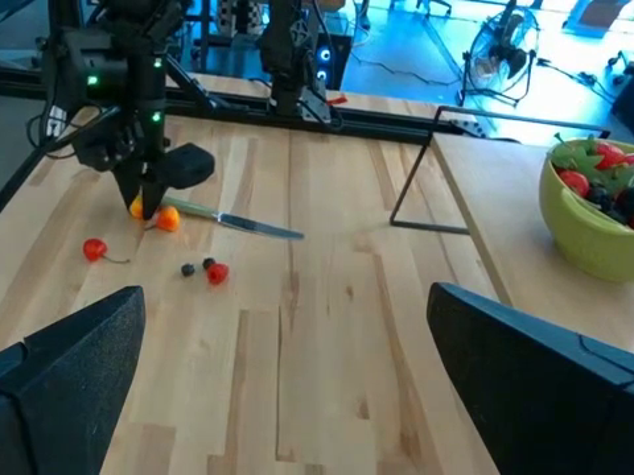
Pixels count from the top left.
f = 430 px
fingertip distance (the red berry near x=219, y=271) = 0.386 metres.
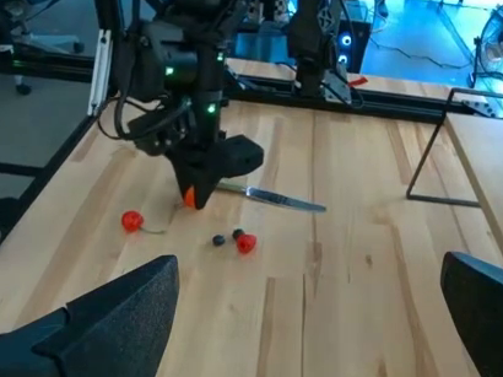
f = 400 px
fingertip distance (the red berry near x=133, y=217) = 0.432 metres.
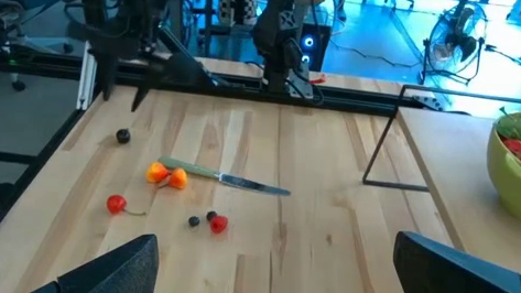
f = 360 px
fingertip distance (the red berry near x=217, y=223) = 0.385 metres.
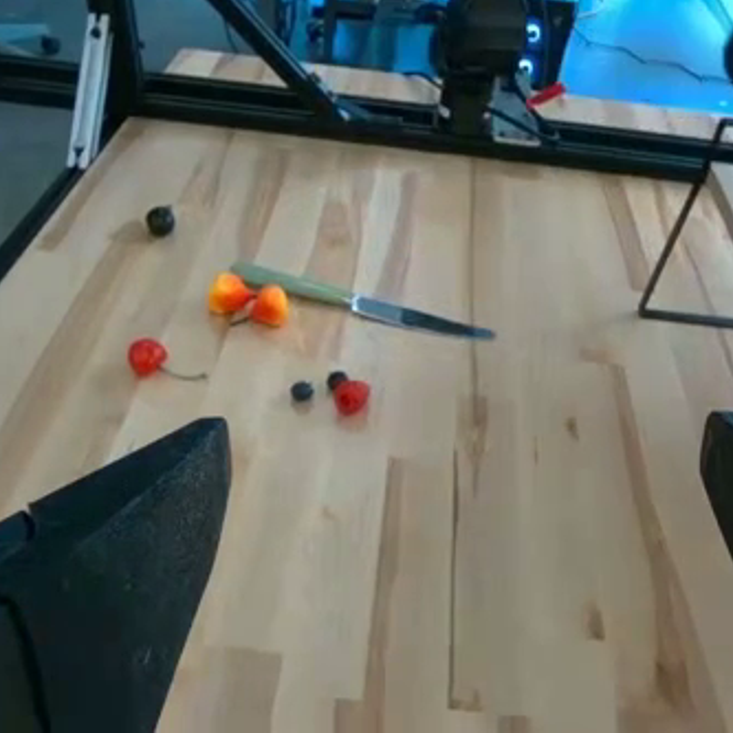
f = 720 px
fingertip distance (the red berry near x=355, y=390) = 0.387 metres.
